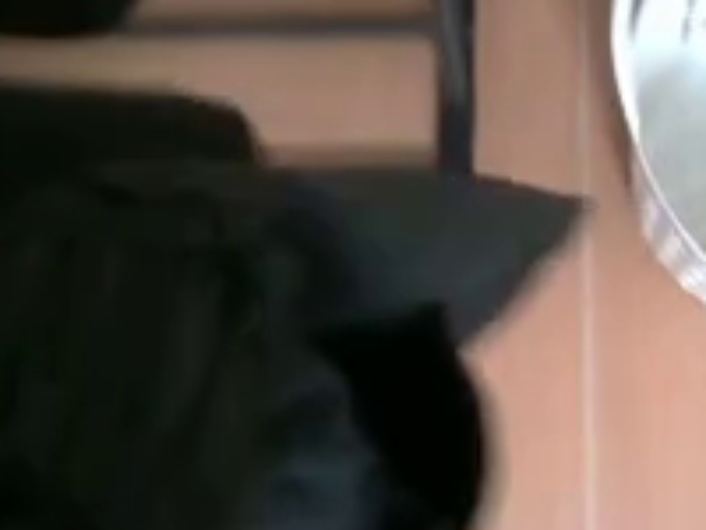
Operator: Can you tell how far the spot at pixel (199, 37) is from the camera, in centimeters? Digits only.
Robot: 129.2
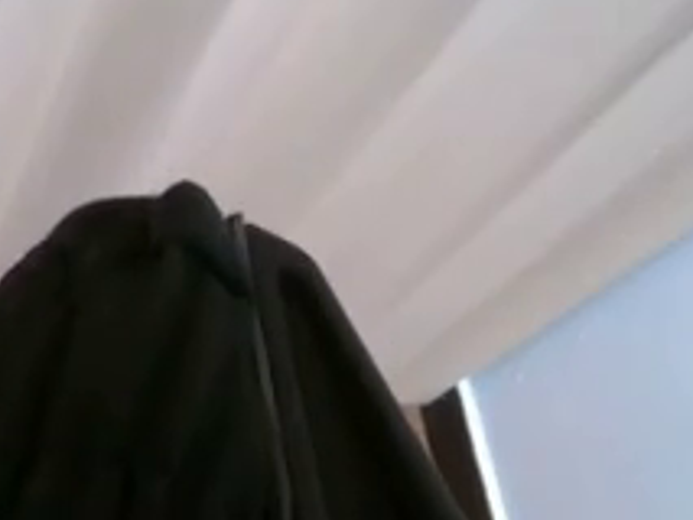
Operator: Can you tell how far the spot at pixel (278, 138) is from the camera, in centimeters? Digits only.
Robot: 92.0
